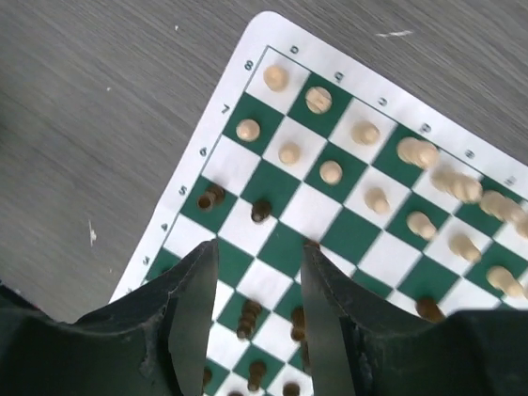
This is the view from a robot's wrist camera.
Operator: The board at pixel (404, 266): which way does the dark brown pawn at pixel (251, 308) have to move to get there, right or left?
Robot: right
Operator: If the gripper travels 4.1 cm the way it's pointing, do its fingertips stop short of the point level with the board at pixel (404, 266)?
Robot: yes
